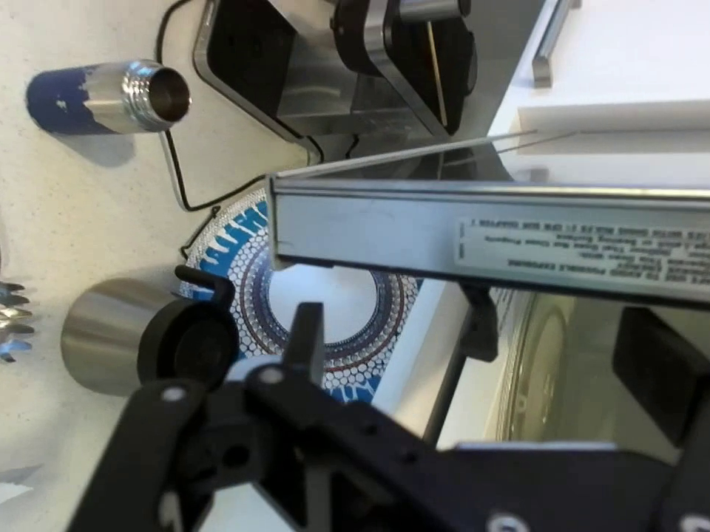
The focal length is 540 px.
If I'm looking through this camera, how far away is the point at x=208, y=151, in centimeters? Number only.
86.5
camera distance: the point at x=279, y=163 less than the point at x=659, y=342?
Nope.
is the point at x=453, y=359 closer than 20 centimeters to the camera
Nope.
